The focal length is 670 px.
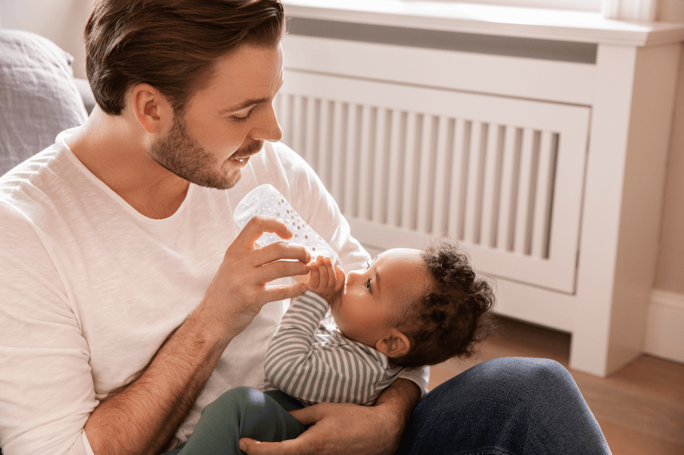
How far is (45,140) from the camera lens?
4.36 feet

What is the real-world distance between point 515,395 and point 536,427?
0.05 metres

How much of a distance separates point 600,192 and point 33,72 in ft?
4.86

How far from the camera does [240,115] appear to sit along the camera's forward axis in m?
1.04

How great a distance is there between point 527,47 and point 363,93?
1.84 ft

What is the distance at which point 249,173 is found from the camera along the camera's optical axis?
1231 millimetres

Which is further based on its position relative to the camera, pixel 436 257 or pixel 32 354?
pixel 436 257

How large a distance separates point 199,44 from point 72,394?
0.53 m

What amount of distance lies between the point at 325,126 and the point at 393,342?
140 cm

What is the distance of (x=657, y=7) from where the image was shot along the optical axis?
6.46 ft

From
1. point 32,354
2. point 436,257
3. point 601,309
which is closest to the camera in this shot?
point 32,354

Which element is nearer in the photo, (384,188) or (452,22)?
(452,22)

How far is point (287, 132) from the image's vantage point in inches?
102

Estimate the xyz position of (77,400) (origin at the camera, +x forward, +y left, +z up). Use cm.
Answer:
(94, 37, -24)

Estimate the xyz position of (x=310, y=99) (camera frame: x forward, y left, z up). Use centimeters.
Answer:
(247, 12, 47)

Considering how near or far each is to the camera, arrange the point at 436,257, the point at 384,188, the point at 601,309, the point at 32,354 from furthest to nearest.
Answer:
the point at 384,188, the point at 601,309, the point at 436,257, the point at 32,354

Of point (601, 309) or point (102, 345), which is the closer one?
point (102, 345)

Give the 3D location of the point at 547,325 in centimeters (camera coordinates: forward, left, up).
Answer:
(213, -66, -31)

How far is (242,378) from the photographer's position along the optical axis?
1.16 meters

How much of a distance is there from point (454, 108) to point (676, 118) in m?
0.66

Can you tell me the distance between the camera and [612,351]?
6.65ft

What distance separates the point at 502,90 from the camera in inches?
80.3

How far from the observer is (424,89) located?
2.18m
